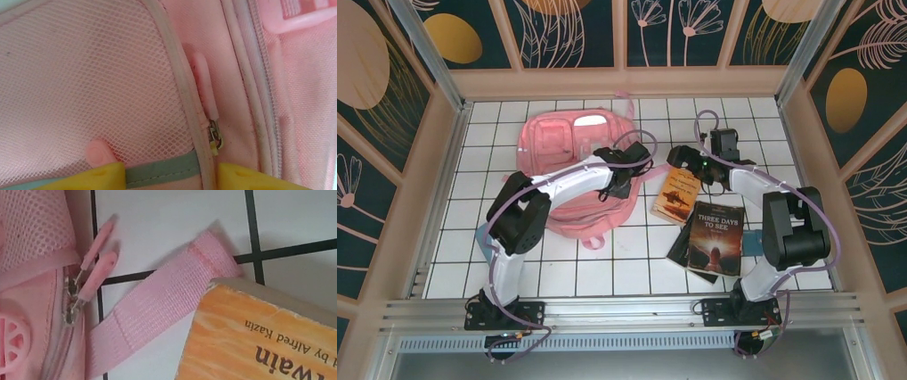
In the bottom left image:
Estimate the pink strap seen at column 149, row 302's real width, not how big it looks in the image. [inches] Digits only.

1.2

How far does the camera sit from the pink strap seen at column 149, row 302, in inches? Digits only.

7.9

